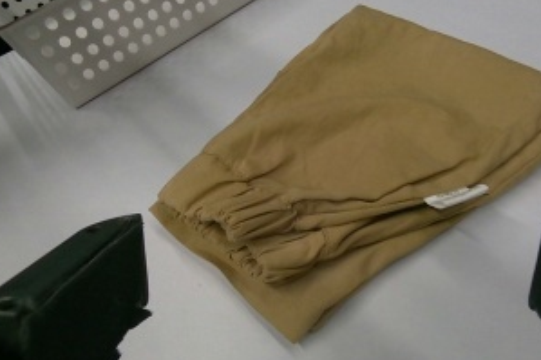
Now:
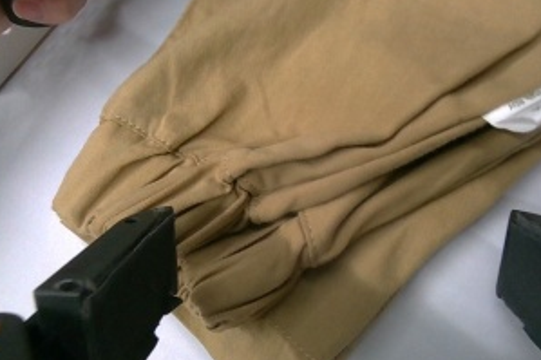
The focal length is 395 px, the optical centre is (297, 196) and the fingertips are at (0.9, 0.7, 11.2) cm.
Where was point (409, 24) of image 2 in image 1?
[395, 144]
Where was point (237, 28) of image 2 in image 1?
[299, 121]
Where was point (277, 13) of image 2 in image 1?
[323, 119]
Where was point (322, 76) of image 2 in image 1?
[342, 159]
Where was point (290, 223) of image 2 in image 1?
[317, 232]
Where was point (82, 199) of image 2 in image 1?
[191, 196]
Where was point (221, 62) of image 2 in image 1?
[284, 137]
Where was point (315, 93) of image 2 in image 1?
[337, 167]
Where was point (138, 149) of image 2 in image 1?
[228, 175]
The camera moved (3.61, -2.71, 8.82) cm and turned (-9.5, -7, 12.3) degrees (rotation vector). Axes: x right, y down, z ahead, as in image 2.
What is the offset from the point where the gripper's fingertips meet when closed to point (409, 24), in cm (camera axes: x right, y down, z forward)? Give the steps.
Same point in image 1: (395, 144)
Lens distortion: small
Without the rotation = (395, 144) rotated by (9.5, 7, -12.3) degrees = (431, 45)
Shift in x = 431 - 409 = 22 px
Pixels from centre = 431 - 297 = 134 px
Depth = (focal length × move right - pixels from centre × move ahead) / shift = (395 × 3.61 - 134 × 8.82) / 22 = (1425.95 - 1181.88) / 22 = 244.07 / 22 = 11.1 cm
Right of the camera = (x - centre x) × depth / focal length = (409 - 297) × 11.1 / 395 = 3.1 cm
Down from the camera = (y - centre y) × depth / focal length = (24 - 196) × 11.1 / 395 = -4.8 cm
From the fingertips = (right, down, depth) - fingertips = (3.1, -4.8, 11.1) - (0.9, 0.7, 11.2) = (2.2, -5.5, -0.1) cm
Between the fingers? no
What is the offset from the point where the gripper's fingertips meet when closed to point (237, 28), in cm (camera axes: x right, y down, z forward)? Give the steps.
Same point in image 1: (299, 121)
Lens distortion: small
Without the rotation = (299, 121) rotated by (9.5, 7, -12.3) degrees = (324, 46)
Shift in x = 324 - 237 = 87 px
Pixels from centre = 324 - 297 = 27 px
Depth = (focal length × move right - pixels from centre × move ahead) / shift = (395 × 3.61 - 27 × 8.82) / 87 = (1425.95 - 238.14) / 87 = 1187.81 / 87 = 13.7 cm
Right of the camera = (x - centre x) × depth / focal length = (237 - 297) × 13.7 / 395 = -2.1 cm
Down from the camera = (y - centre y) × depth / focal length = (28 - 196) × 13.7 / 395 = -5.8 cm
From the fingertips = (right, down, depth) - fingertips = (-2.1, -5.8, 13.7) - (0.9, 0.7, 11.2) = (-3.0, -6.5, 2.5) cm
Between the fingers? no
